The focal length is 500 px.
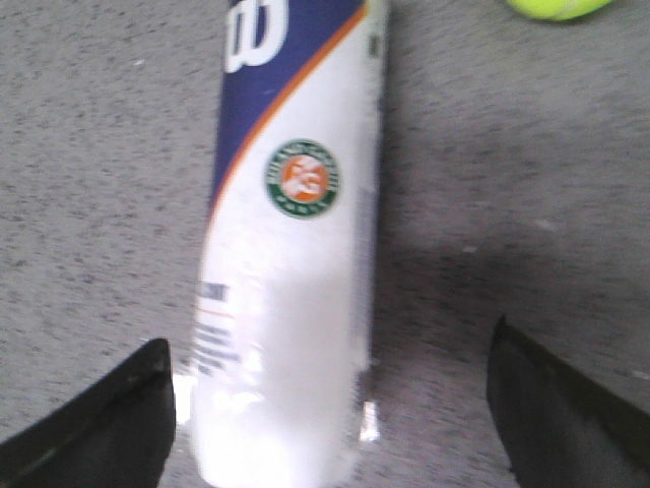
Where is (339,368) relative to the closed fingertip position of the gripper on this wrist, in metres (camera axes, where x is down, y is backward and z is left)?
(0.012, -0.046, -0.003)

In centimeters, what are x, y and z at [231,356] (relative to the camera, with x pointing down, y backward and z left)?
(3.9, -15.9, 2.9)

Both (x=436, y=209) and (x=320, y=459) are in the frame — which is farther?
(x=436, y=209)

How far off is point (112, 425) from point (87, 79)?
0.254m

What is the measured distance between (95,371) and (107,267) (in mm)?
54

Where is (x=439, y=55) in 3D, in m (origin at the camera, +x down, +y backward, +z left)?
(-0.094, -0.269, -0.063)

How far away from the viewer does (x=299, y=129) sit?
0.538ft

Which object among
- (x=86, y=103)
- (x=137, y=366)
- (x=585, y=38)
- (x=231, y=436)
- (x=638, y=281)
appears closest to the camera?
(x=137, y=366)

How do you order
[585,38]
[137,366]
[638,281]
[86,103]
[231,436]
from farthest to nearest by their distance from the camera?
1. [86,103]
2. [585,38]
3. [638,281]
4. [231,436]
5. [137,366]

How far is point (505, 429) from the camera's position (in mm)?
107

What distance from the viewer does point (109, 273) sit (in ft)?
0.879

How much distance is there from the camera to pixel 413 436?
0.242m

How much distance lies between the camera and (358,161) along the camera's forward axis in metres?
0.171

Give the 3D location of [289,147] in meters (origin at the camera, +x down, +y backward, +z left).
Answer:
(-0.028, -0.163, 0.010)

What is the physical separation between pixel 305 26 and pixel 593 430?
0.142 meters

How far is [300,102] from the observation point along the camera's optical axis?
0.540ft

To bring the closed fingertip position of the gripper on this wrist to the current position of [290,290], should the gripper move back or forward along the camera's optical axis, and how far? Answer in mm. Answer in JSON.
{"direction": "forward", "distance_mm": 43}

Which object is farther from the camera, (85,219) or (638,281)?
(85,219)

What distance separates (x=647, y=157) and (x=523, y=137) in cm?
6.0

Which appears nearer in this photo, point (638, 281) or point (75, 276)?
point (638, 281)

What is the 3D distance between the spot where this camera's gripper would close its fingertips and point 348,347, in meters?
0.049

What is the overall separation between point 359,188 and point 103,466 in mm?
115

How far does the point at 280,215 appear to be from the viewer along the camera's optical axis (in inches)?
6.36

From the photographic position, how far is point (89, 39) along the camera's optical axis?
29.0cm

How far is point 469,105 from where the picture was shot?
263 mm

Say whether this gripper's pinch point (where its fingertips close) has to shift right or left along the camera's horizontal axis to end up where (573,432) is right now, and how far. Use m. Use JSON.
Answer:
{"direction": "right", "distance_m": 0.037}
